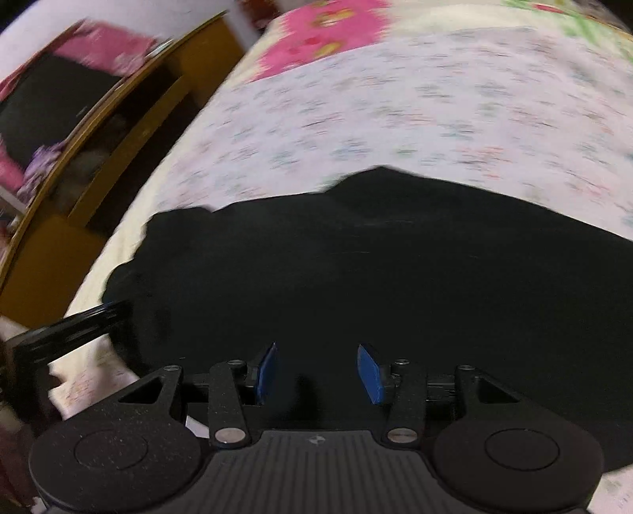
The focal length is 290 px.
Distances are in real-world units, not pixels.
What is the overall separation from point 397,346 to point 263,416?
3.79 inches

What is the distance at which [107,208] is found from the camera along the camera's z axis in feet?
2.387

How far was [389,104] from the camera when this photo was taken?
0.970ft

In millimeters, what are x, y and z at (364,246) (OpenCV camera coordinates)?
(33, -24, 208)

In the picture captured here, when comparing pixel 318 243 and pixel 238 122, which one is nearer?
pixel 318 243

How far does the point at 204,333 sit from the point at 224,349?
0.088 ft

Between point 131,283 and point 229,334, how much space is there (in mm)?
159

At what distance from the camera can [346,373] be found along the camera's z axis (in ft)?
0.571

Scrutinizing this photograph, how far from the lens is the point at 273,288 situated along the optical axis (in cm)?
22.1

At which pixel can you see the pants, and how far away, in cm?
[376, 257], 20.0 cm

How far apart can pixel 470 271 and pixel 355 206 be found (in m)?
0.099

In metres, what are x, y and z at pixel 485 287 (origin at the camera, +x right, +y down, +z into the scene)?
(0.108, 0.005, 0.168)

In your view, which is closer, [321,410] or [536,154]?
[321,410]

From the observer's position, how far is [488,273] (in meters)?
0.171

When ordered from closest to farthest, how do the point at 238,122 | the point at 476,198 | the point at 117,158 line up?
the point at 476,198 → the point at 238,122 → the point at 117,158

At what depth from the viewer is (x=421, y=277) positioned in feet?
0.614

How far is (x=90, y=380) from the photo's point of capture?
26.4 centimetres

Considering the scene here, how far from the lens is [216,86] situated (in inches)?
35.88
